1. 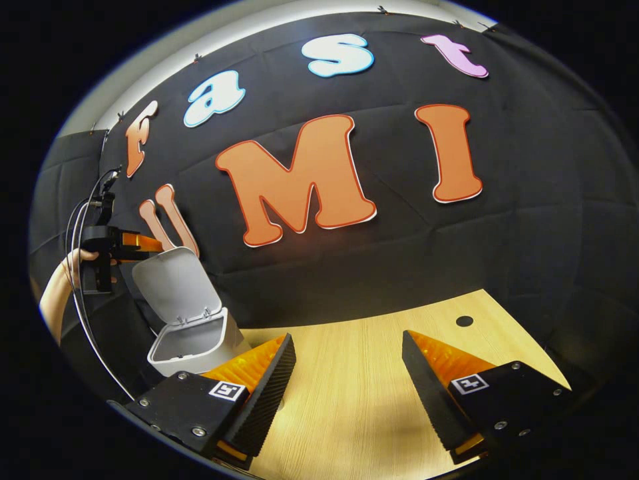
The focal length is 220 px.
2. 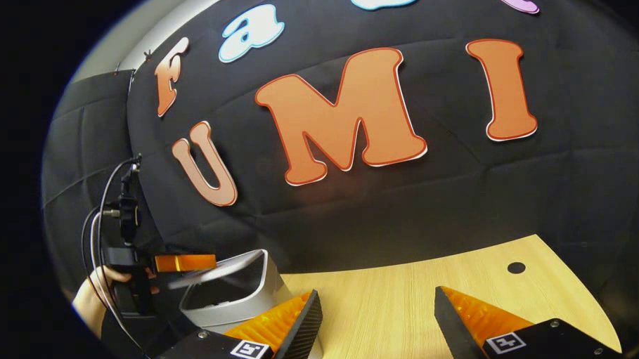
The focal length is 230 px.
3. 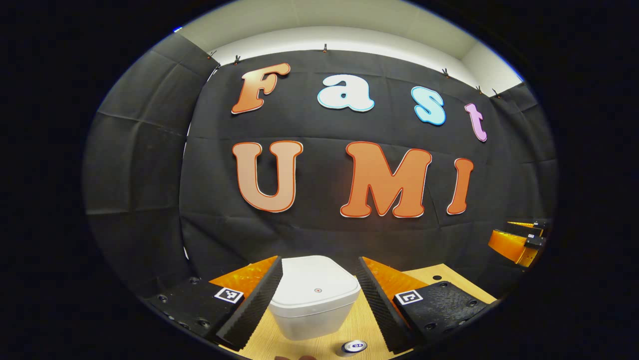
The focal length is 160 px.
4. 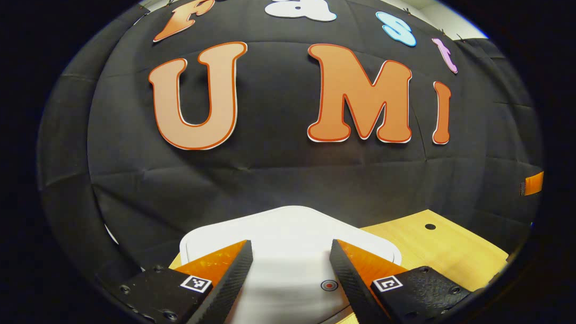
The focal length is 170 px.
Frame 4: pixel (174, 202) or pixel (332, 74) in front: Pixel (332, 74).
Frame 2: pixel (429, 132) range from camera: 16.8 inches.
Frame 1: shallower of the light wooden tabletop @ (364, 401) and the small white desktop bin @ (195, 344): The light wooden tabletop.
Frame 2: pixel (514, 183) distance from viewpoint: 15.7 inches.
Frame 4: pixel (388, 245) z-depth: 6.1 inches.
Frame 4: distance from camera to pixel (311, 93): 15.6 inches.
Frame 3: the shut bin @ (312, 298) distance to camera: 10.1 inches.
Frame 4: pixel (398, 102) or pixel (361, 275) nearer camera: Pixel (361, 275).
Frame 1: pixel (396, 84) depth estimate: 13.8 inches.
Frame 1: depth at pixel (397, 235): 19.4 inches.
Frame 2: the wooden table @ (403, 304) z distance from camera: 18.2 inches.
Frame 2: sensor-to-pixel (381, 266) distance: 24.6 inches.
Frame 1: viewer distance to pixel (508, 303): 20.8 inches.
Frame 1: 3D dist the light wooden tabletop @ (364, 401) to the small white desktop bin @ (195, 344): 17.3 inches.
